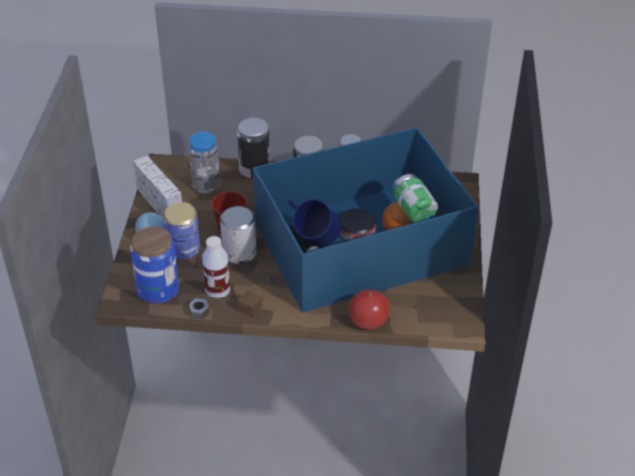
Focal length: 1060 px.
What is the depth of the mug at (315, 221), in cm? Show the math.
Actual size ≈ 10.1 cm
Edges: (294, 226), (338, 216)
Apparent size = sqrt((338 - 294)^2 + (226 - 216)^2) = 45 px
Distance = focal length * actual size / apparent size = 1060 * 10.1 / 45 = 237.9 cm
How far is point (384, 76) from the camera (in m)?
2.72
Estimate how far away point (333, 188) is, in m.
2.46
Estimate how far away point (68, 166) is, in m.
2.46
